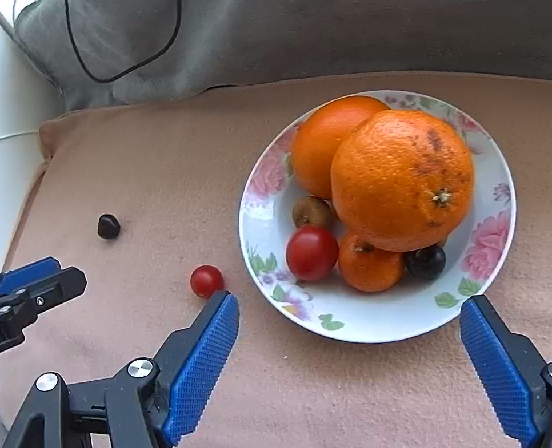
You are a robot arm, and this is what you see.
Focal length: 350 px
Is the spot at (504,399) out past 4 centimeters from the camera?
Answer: yes
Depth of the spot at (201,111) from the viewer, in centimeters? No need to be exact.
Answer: around 36 centimeters
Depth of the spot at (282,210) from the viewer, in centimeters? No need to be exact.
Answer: around 25 centimeters
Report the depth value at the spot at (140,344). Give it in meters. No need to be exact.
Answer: around 0.27 meters
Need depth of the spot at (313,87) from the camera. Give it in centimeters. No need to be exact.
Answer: around 30 centimeters
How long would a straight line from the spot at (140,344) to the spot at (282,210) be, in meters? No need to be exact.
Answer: around 0.16 meters
